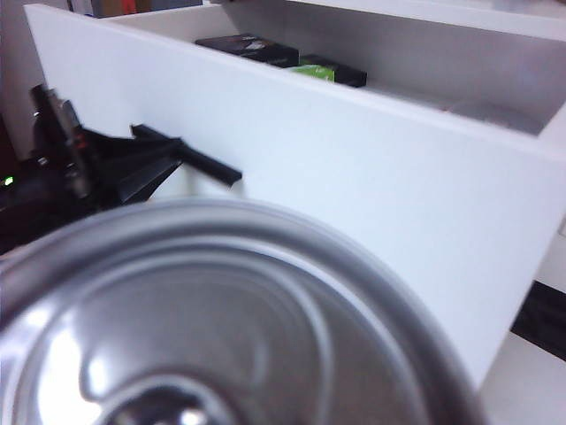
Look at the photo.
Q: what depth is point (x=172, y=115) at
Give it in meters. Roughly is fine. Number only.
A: 0.37
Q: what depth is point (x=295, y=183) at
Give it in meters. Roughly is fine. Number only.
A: 0.31
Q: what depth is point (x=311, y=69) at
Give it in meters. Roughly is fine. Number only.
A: 0.59
